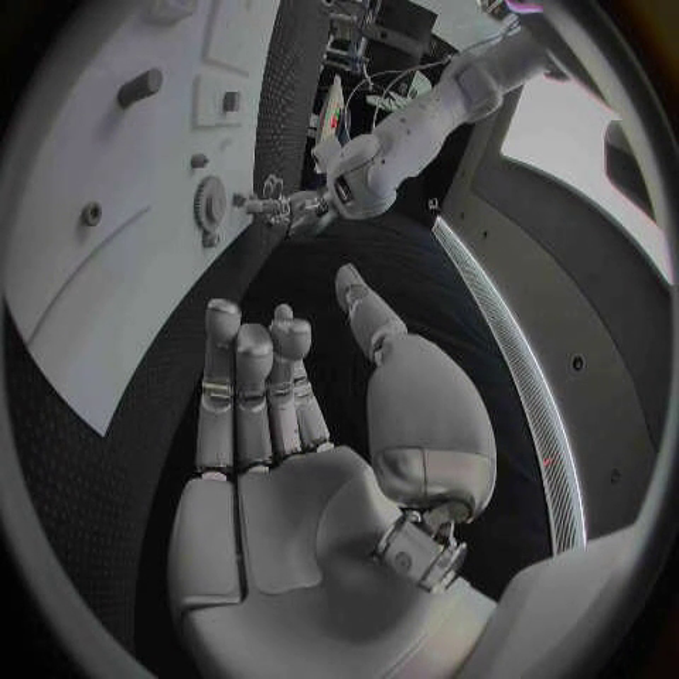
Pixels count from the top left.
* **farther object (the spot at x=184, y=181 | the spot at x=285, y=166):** spot at x=285, y=166
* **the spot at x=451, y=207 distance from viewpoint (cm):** 231
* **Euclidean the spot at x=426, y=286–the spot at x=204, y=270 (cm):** 172
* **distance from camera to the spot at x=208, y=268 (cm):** 26
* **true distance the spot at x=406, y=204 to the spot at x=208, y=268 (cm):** 310
